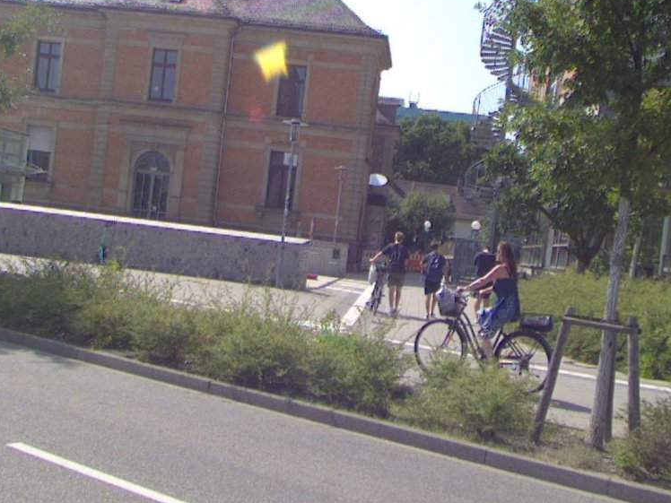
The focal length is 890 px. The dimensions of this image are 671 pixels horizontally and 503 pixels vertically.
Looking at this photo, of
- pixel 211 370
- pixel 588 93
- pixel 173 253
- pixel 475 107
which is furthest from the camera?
pixel 475 107

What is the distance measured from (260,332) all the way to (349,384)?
150cm

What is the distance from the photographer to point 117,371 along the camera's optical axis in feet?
31.1

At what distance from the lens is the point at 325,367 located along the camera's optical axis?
8720 mm

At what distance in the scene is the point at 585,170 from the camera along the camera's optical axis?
7.92 meters

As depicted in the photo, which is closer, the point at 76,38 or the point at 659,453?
the point at 659,453

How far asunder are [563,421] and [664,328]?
17.6 feet

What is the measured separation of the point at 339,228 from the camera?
42.1m

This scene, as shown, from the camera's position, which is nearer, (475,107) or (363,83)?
(475,107)

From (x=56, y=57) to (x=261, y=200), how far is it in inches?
490

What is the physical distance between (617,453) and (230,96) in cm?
3685

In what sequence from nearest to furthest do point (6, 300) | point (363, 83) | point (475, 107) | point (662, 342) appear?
point (6, 300)
point (662, 342)
point (475, 107)
point (363, 83)

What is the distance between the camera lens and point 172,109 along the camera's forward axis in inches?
1654

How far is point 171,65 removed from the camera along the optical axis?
139 ft

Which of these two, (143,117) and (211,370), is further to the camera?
(143,117)

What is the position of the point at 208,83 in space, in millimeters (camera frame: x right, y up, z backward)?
(-6062, 7637, -41973)

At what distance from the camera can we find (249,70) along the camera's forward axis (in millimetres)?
42594

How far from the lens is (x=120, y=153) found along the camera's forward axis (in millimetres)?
42410

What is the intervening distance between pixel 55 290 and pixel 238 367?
3522 millimetres

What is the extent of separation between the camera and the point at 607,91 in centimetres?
774

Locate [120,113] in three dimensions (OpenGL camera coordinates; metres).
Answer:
(-10.35, 6.37, -42.36)

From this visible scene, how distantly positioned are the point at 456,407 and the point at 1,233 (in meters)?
20.7

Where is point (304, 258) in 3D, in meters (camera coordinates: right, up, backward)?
(-0.83, -0.19, -23.49)
